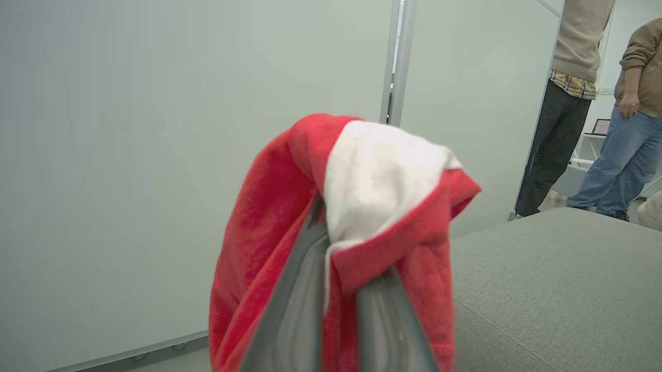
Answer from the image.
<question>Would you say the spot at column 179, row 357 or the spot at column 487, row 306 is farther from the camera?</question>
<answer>the spot at column 179, row 357</answer>
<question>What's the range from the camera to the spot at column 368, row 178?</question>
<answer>around 0.073 m</answer>
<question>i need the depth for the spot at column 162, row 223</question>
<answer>around 0.541 m</answer>
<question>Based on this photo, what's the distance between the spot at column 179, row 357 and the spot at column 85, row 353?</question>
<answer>around 0.205 m</answer>
